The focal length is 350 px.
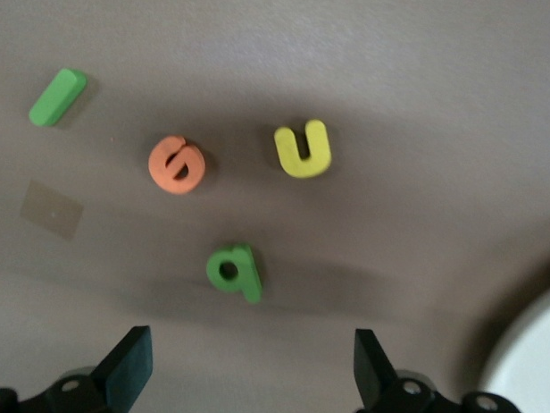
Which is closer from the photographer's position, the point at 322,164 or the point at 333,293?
the point at 322,164

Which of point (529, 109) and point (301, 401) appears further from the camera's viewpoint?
point (301, 401)

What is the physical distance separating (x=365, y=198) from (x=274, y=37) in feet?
0.280

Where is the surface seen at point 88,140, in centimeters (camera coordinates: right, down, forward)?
(-9.1, -3.2, 17.0)

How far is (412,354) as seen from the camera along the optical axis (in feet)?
0.649

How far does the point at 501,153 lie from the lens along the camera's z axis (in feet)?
0.530

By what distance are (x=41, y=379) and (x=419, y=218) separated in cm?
24.9

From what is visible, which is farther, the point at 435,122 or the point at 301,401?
the point at 301,401

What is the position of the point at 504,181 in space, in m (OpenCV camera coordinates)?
(0.111, -0.012, 0.165)

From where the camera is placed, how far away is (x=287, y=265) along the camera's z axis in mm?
186

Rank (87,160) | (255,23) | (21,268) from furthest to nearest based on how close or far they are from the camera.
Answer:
(21,268)
(87,160)
(255,23)

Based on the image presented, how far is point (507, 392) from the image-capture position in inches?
7.45

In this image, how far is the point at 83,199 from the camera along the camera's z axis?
0.180m

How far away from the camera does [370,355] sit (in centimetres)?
12.3

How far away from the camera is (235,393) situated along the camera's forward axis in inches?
8.45

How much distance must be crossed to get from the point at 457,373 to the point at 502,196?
0.109 meters

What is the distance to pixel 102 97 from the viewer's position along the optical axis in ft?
0.536

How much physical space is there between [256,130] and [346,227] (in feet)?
0.218

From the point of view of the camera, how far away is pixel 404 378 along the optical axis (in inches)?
4.24

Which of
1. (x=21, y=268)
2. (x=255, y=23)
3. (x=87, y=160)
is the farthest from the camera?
(x=21, y=268)

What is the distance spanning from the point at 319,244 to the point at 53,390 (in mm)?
124

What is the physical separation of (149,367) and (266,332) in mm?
71

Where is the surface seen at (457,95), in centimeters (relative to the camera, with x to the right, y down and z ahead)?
(8.3, -5.0, 15.5)
